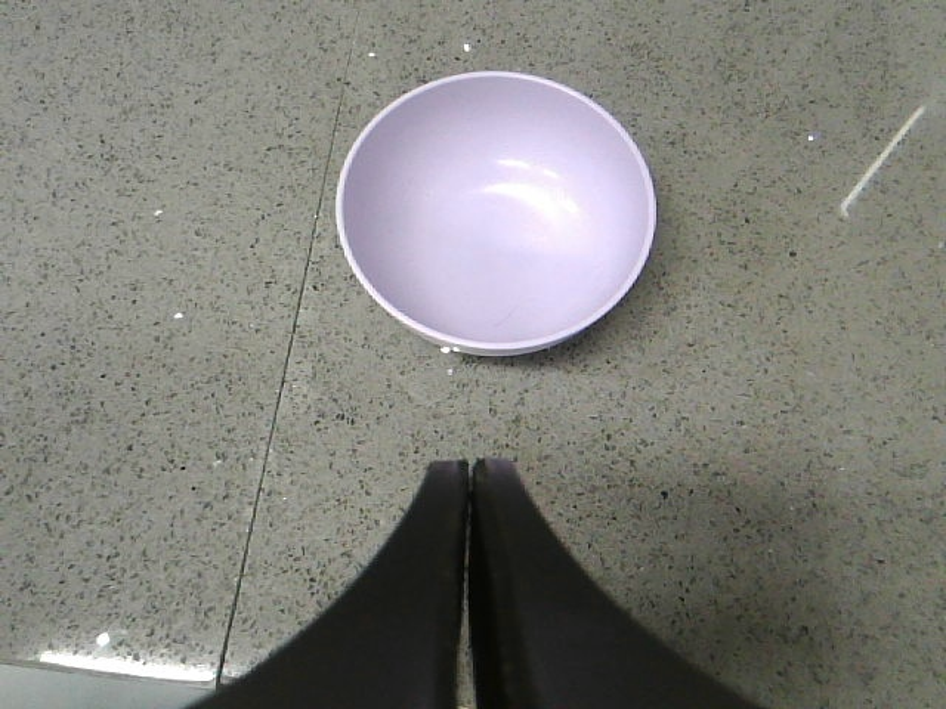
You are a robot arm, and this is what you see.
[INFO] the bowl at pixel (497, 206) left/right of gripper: right
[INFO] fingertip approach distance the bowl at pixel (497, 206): 25.6 centimeters
